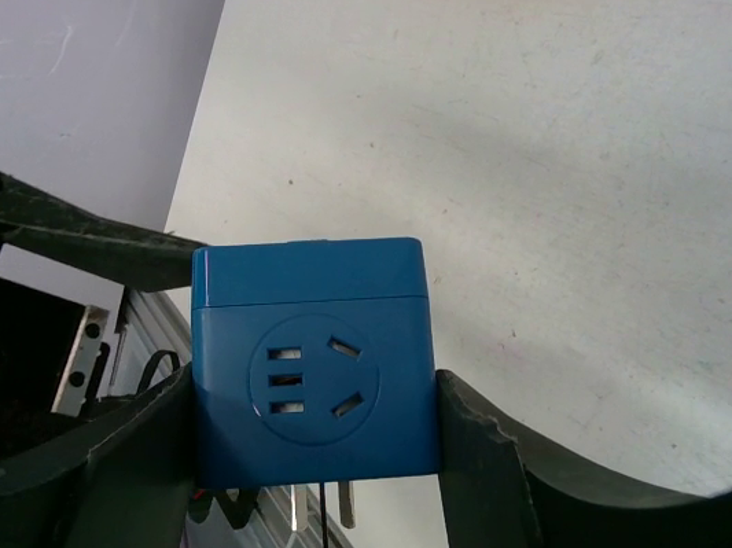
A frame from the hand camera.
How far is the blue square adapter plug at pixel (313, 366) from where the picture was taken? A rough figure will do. 5 in
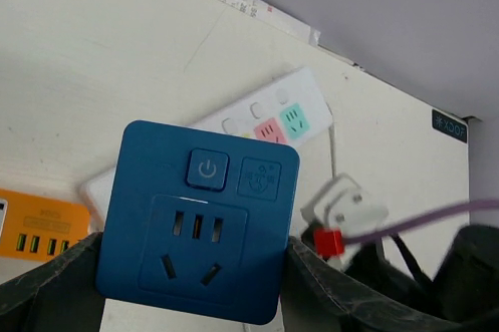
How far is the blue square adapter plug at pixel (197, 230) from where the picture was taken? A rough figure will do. 5 in
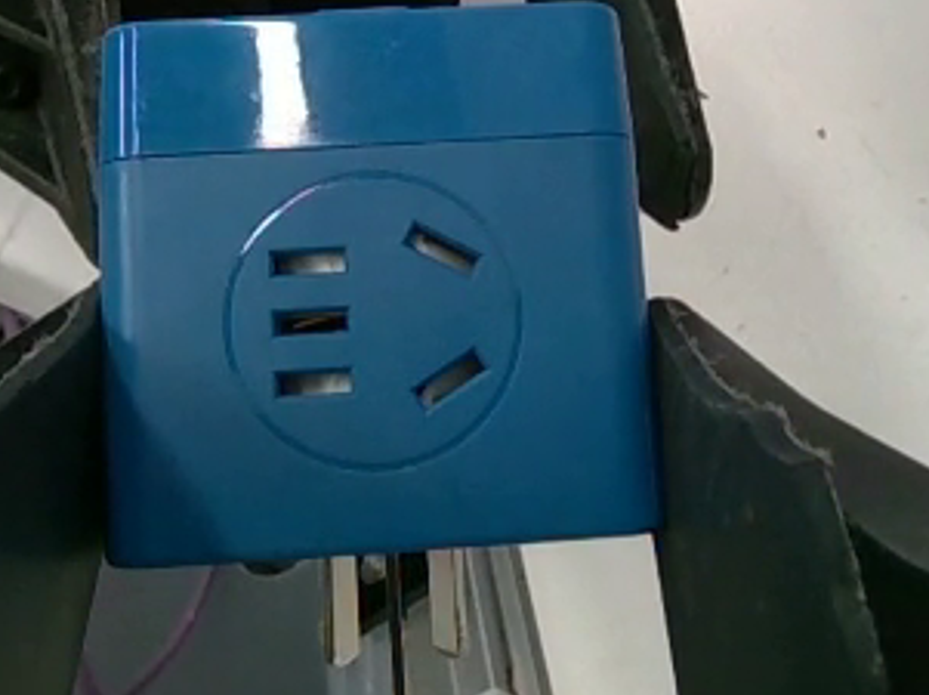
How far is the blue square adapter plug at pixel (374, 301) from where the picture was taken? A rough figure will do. 5 in
